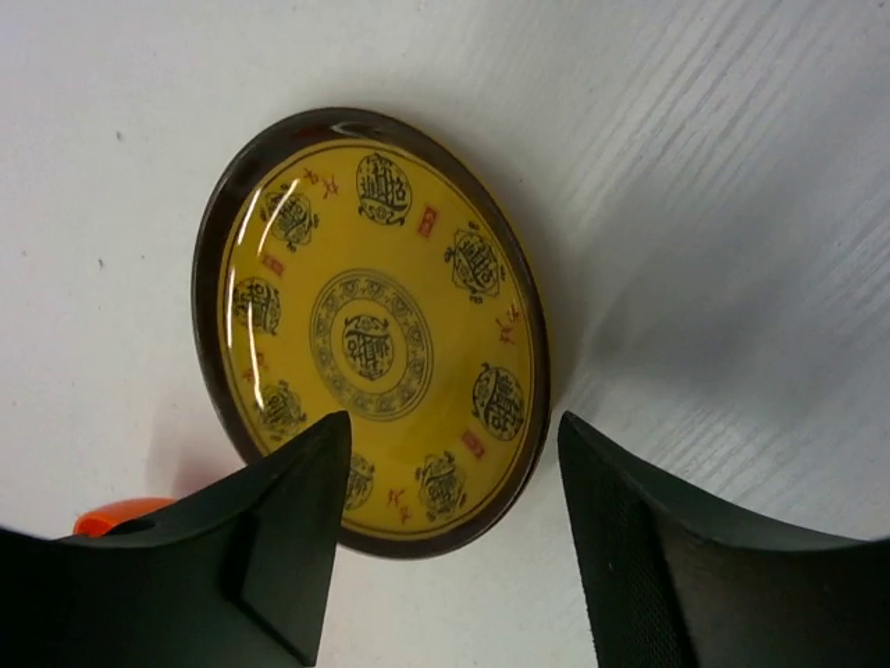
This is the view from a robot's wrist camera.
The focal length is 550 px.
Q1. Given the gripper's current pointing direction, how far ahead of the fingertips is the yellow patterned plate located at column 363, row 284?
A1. 5.0 cm.

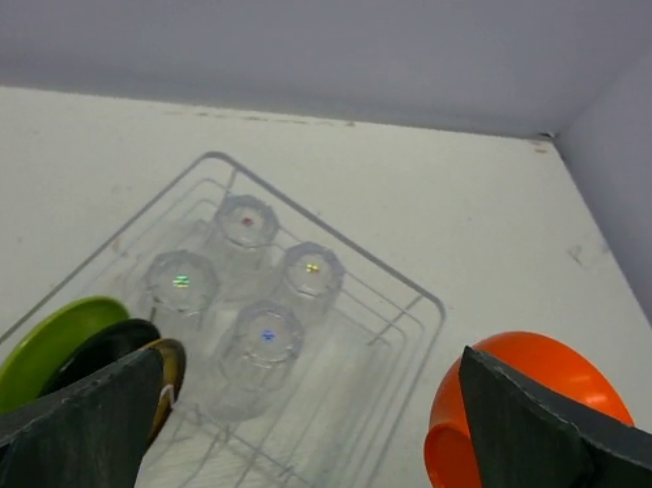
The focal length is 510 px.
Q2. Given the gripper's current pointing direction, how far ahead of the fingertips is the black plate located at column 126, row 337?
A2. 15.5 cm.

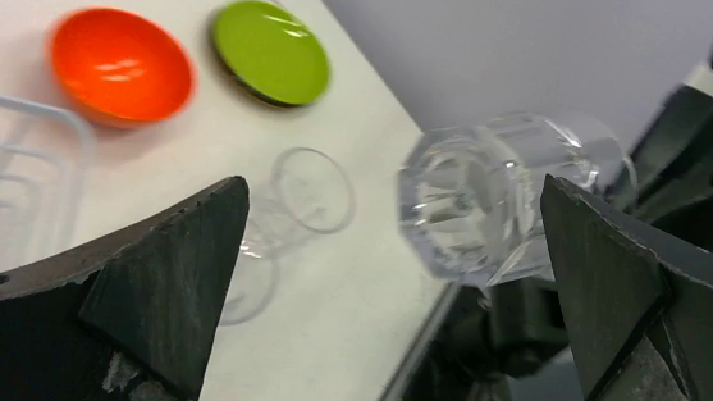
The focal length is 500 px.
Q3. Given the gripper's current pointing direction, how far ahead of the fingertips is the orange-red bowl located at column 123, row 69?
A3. 25.3 cm.

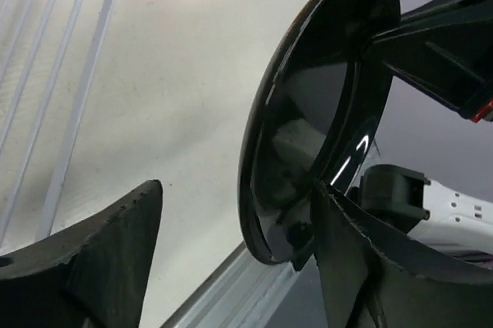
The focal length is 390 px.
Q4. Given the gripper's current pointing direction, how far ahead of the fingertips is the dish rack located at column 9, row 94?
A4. 12.5 cm.

